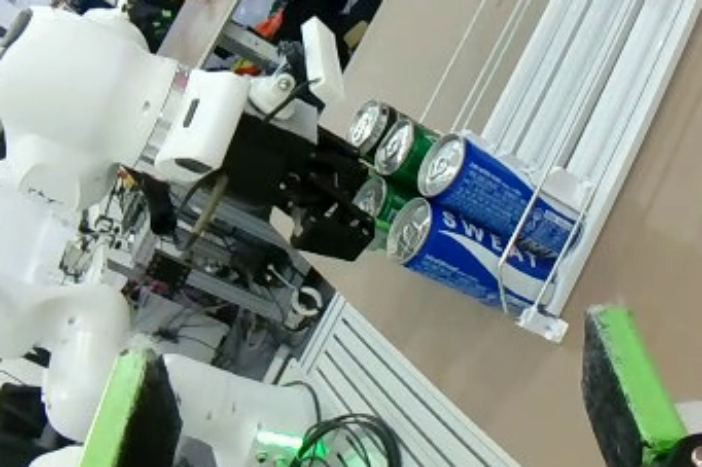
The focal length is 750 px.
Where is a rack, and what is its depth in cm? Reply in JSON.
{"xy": [569, 87], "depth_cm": 70.3}
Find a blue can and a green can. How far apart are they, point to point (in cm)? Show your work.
Blue can: at (460, 175), depth ≈ 53.1 cm
Green can: at (400, 155), depth ≈ 61.2 cm
Gap across the image ≈ 4.8 cm
Depth gap = 61.2 - 53.1 = 8.1 cm
Total distance = √(gap across the image² + depth gap²) = √(4.8² + 8.1²) = 9.4 cm
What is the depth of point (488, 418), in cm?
58.9
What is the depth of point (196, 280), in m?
2.708
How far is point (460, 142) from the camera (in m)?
0.548
